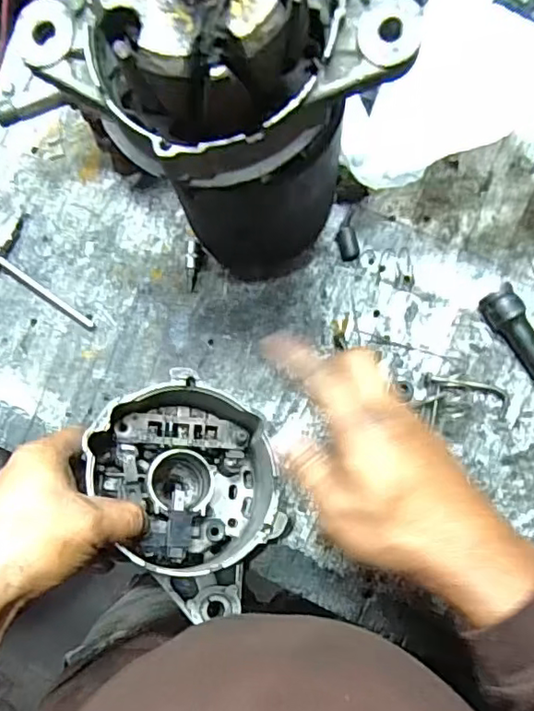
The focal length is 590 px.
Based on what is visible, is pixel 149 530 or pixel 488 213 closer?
pixel 149 530

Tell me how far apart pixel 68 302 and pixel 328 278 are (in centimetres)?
20.1

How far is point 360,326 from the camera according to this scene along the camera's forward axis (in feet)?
1.47

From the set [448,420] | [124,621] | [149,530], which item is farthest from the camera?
[124,621]

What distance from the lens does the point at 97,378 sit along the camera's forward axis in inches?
17.79

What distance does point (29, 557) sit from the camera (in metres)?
0.28

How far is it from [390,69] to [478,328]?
20.5 cm

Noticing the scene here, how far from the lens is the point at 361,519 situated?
28.9 cm

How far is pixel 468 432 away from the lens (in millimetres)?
431

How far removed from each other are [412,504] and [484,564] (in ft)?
0.14

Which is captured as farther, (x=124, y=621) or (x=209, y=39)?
(x=124, y=621)

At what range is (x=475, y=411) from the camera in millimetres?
434

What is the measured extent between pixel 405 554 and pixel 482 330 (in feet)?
0.72

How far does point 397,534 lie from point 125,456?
0.611 ft

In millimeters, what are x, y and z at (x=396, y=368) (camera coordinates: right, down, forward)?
(94, 13, 443)

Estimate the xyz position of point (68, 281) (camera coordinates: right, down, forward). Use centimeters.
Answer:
(-15.6, -5.5, 46.8)

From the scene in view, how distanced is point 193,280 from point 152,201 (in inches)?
2.81

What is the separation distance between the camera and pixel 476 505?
0.954 ft

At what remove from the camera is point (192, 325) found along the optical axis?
45.6 centimetres

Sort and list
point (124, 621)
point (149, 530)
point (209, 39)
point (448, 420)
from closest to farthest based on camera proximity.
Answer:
1. point (209, 39)
2. point (149, 530)
3. point (448, 420)
4. point (124, 621)

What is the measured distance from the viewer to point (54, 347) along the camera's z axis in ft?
1.51

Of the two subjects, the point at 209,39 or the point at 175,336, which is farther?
the point at 175,336

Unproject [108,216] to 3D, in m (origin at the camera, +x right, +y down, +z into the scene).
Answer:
(-0.125, -0.104, 0.477)
